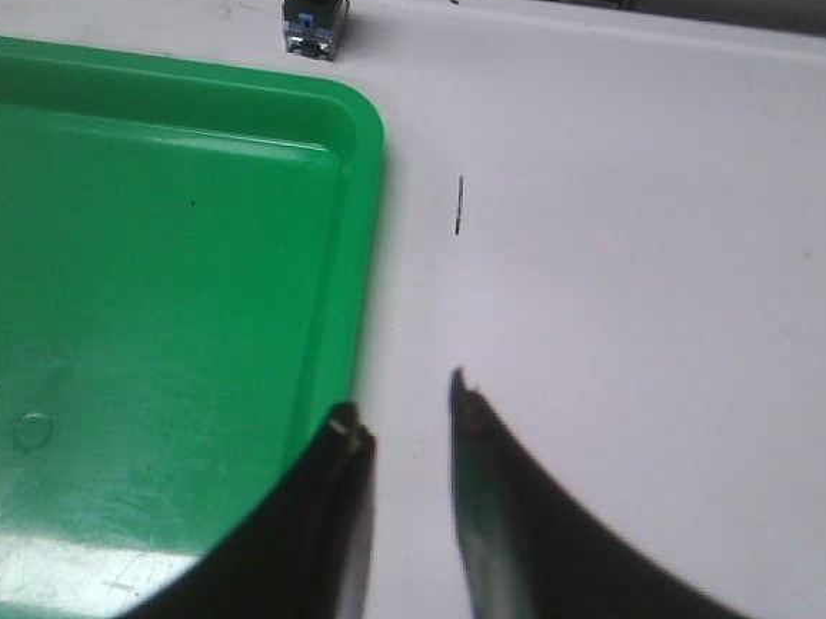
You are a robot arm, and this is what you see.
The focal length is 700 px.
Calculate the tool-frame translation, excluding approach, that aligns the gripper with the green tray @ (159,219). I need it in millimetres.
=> Left by 125 mm, then down by 35 mm.
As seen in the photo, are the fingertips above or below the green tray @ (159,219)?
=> Below.
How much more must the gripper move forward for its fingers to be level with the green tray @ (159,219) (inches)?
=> 9.6 in.
